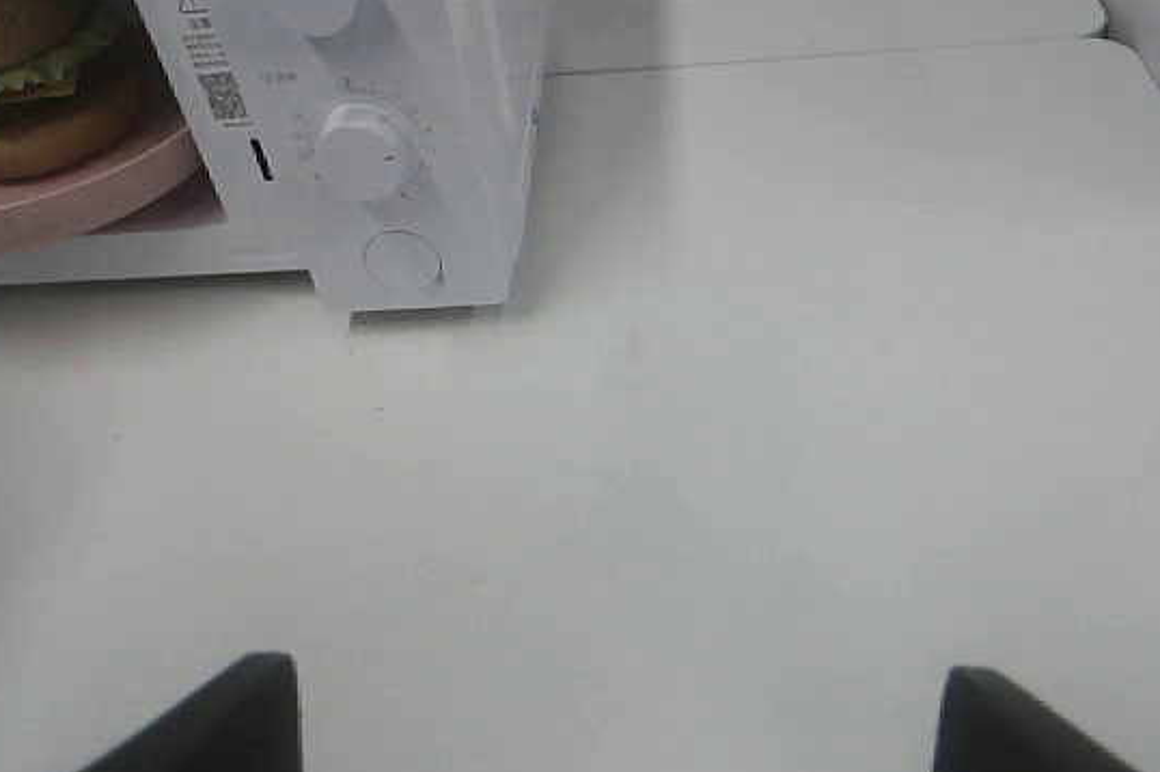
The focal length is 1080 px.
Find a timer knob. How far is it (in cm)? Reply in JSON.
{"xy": [369, 158], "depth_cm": 43.7}
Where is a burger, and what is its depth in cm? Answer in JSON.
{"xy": [37, 78], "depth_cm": 49.9}
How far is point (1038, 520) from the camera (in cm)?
42.6
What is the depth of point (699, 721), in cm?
37.9
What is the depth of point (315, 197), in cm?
46.8
